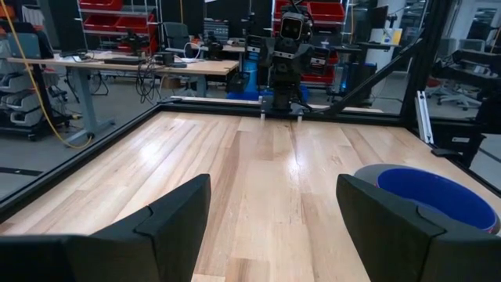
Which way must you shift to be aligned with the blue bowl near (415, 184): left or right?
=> Right.
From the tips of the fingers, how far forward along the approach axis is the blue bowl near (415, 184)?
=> 21.9 centimetres.
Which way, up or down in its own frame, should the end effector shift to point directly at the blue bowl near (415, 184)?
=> Down.
